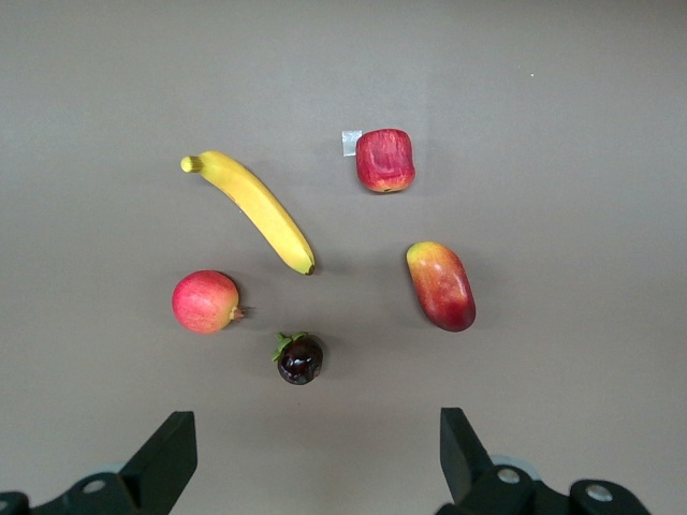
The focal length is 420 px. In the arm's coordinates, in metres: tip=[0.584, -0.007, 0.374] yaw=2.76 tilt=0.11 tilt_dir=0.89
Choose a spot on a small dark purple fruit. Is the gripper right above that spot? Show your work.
Small dark purple fruit: pixel (300, 359)
Where the gripper would land: (348, 253)
Gap right in the picture ≈ -0.061 m
Gap up in the picture ≈ -0.126 m
Picture right, in the arm's axes = (cos(yaw), sin(yaw)) = (cos(2.76), sin(2.76)) = (-0.928, 0.372)
Picture up, in the arm's axes = (-sin(yaw), cos(yaw)) = (-0.372, -0.928)
Move = gap right * picture right + gap up * picture up = -0.061 * (-0.928, 0.372) + (-0.126) * (-0.372, -0.928) = (0.103, 0.094) m
New position = tip + move = (0.584, -0.007) + (0.103, 0.094) = (0.687, 0.087) m
Length of the move = sqrt(0.103^2 + 0.094^2) = 0.139 m
Lined up (within 0.02 m)? 0.139 >= 0.02, so no
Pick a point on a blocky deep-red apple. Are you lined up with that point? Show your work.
Blocky deep-red apple: pixel (384, 160)
Where the gripper would land: (348, 253)
Gap right in the picture ≈ 0.044 m
Gap up in the picture ≈ 0.114 m
Picture right, in the arm's axes = (cos(yaw), sin(yaw)) = (cos(2.76), sin(2.76)) = (-0.928, 0.372)
Picture up, in the arm's axes = (-sin(yaw), cos(yaw)) = (-0.372, -0.928)
Move = gap right * picture right + gap up * picture up = 0.044 * (-0.928, 0.372) + 0.114 * (-0.372, -0.928) = (-0.083, -0.089) m
New position = tip + move = (0.584, -0.007) + (-0.083, -0.089) = (0.501, -0.096) m
Length of the move = sqrt((-0.083)^2 + (-0.089)^2) = 0.122 m
Lined up (within 0.02 m)? 0.122 >= 0.02, so no
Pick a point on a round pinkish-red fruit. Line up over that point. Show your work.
Round pinkish-red fruit: pixel (205, 302)
Where the gripper would land: (348, 253)
Gap right in the picture ≈ -0.167 m
Gap up in the picture ≈ -0.045 m
Picture right, in the arm's axes = (cos(yaw), sin(yaw)) = (cos(2.76), sin(2.76)) = (-0.928, 0.372)
Picture up, in the arm's axes = (-sin(yaw), cos(yaw)) = (-0.372, -0.928)
Move = gap right * picture right + gap up * picture up = -0.167 * (-0.928, 0.372) + (-0.045) * (-0.372, -0.928) = (0.172, -0.020) m
New position = tip + move = (0.584, -0.007) + (0.172, -0.020) = (0.756, -0.027) m
Length of the move = sqrt(0.172^2 + (-0.020)^2) = 0.173 m
Lined up before moving (within 0.02 m)? 0.173 >= 0.02, so no
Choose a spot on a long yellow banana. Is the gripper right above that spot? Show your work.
Long yellow banana: pixel (257, 208)
Where the gripper would land: (348, 253)
Gap right in the picture ≈ -0.108 m
Gap up in the picture ≈ 0.062 m
Picture right, in the arm's axes = (cos(yaw), sin(yaw)) = (cos(2.76), sin(2.76)) = (-0.928, 0.372)
Picture up, in the arm's axes = (-sin(yaw), cos(yaw)) = (-0.372, -0.928)
Move = gap right * picture right + gap up * picture up = -0.108 * (-0.928, 0.372) + 0.062 * (-0.372, -0.928) = (0.077, -0.098) m
New position = tip + move = (0.584, -0.007) + (0.077, -0.098) = (0.661, -0.105) m
Length of the move = sqrt(0.077^2 + (-0.098)^2) = 0.125 m
Lined up (within 0.02 m)? 0.125 >= 0.02, so no
